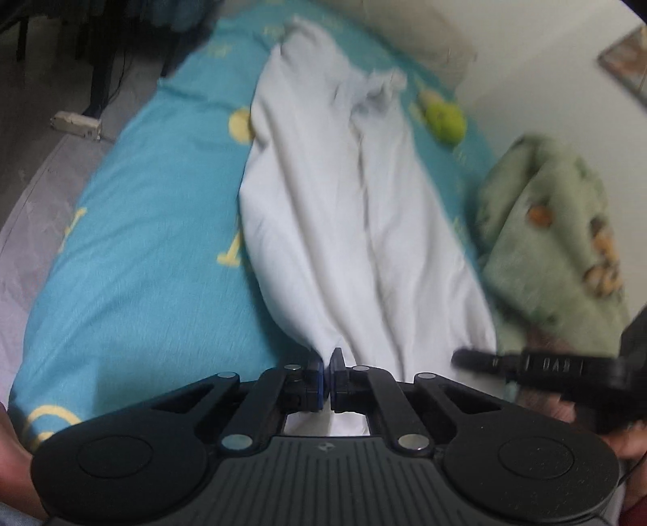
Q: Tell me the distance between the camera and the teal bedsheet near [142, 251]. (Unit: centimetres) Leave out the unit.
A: 18.4
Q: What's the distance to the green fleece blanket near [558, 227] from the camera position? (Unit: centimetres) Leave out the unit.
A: 39.8
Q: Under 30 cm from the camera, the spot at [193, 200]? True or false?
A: true
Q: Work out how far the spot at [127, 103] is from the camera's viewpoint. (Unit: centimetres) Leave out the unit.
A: 64.9
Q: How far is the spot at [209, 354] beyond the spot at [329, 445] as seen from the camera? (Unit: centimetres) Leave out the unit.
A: 12.6
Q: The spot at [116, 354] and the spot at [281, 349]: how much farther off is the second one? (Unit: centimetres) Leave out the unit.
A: 6.6
